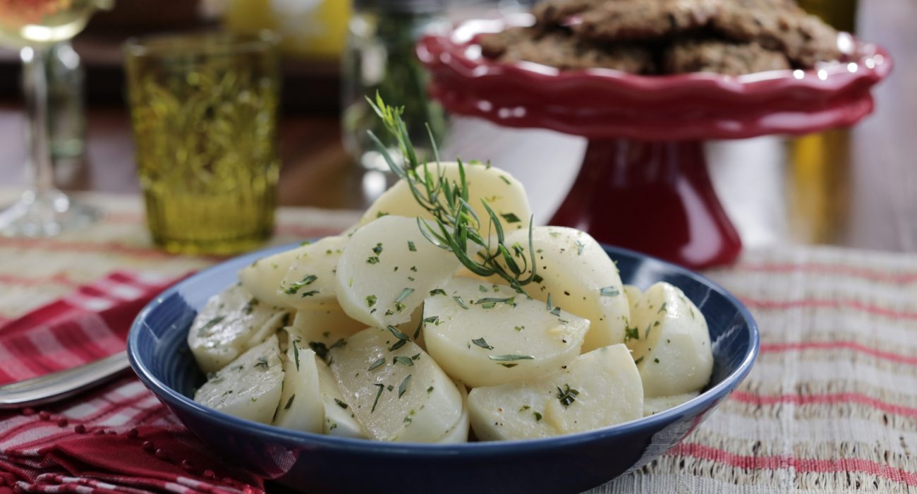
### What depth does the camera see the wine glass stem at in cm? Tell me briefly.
It's roughly 92.8 cm from the lens.

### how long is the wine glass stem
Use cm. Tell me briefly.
It measures roughly 8.8 cm.

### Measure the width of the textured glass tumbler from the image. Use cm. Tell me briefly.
Roughly 7.5 cm.

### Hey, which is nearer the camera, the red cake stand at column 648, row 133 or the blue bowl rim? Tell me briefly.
The blue bowl rim, by the look of it.

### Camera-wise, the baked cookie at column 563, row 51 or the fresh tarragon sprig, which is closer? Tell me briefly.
The fresh tarragon sprig is the nearer one.

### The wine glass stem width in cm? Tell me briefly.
Maybe 1.1 cm.

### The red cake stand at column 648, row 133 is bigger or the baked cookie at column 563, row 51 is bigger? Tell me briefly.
It's the red cake stand.

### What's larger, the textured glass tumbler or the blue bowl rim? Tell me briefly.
the blue bowl rim

